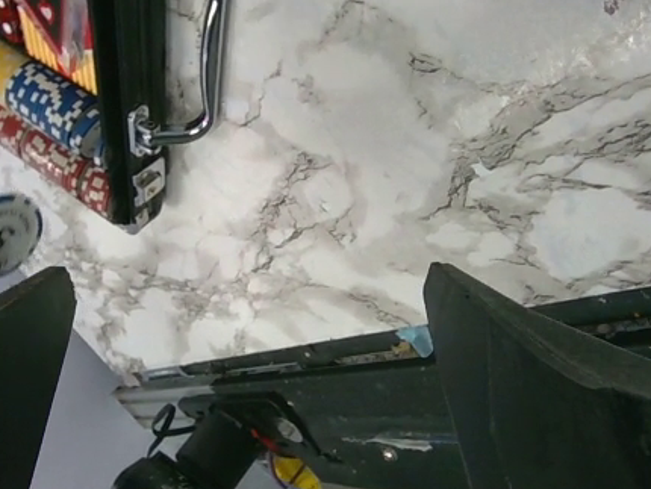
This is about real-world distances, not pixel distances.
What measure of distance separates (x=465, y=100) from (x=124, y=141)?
185 mm

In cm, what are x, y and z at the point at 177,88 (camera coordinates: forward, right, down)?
(32.1, -8.2, -8.7)

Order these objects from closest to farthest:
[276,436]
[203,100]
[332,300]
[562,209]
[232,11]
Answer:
[562,209]
[232,11]
[203,100]
[332,300]
[276,436]

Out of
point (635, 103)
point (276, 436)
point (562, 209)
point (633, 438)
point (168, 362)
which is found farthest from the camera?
point (168, 362)

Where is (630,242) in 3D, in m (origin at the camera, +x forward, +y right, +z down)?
(0.238, 0.116, -0.001)

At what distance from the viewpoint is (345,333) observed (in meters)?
0.390

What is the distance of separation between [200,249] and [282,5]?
0.702 feet

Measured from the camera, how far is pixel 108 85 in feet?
0.937

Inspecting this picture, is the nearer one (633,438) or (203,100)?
(633,438)

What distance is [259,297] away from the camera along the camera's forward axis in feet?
1.374

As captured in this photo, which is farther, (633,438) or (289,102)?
(289,102)

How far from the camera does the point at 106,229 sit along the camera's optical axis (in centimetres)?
48.5

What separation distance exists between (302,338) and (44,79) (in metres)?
0.237

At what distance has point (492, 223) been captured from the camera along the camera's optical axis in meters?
0.267

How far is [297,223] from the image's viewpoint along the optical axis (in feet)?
1.121

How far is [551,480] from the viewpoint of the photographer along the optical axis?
9.0 centimetres

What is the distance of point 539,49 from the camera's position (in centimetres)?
20.6

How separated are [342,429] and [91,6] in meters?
0.355

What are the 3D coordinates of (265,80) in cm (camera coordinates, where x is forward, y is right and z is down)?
(28.3, -2.9, -7.9)

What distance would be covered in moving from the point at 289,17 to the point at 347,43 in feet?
0.095

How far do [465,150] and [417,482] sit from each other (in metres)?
0.302

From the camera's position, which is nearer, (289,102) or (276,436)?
(289,102)

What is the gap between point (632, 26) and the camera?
18.7 cm
